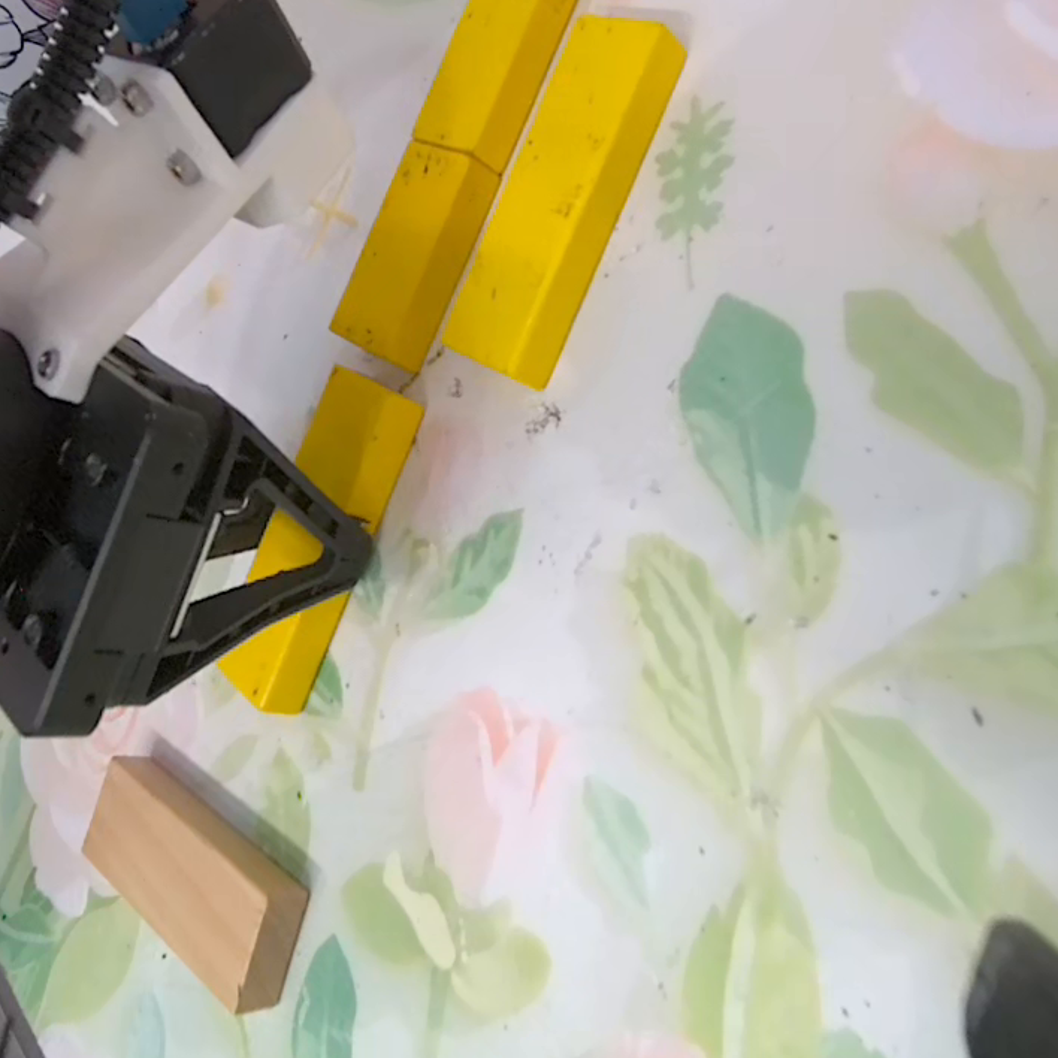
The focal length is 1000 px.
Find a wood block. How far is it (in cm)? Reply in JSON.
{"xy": [195, 876], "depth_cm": 28.3}
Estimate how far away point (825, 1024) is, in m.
0.182
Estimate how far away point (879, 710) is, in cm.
18.9
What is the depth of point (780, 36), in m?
0.242
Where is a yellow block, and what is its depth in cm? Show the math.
Position in the image: (604, 103)
Edge pixels: (510, 169), (618, 216)
Apparent span = √((618 - 510)² + (216 - 169)²) = 118 px
Physical span ≈ 3.2 cm
Distance = focal length × physical span / apparent span = 1000 × 3.2 / 118 = 27.1 cm
